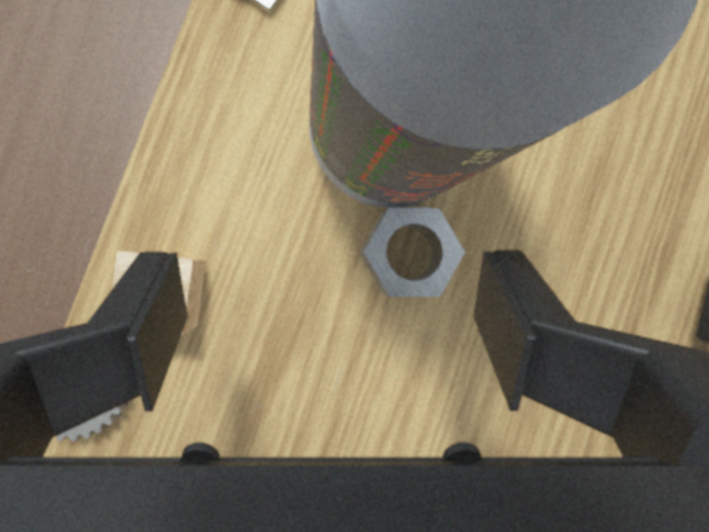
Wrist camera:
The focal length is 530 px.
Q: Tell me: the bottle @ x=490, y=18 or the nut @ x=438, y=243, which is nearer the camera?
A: The closer one is the bottle.
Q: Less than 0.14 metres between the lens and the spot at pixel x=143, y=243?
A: No
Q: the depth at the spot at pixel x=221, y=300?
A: The camera is 20.4 centimetres from the spot at pixel x=221, y=300.
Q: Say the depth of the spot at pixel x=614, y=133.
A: Approximately 22.0 centimetres.
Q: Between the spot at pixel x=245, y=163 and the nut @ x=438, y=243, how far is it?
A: It comes to 8.1 centimetres.
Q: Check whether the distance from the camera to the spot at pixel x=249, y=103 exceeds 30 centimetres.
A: No
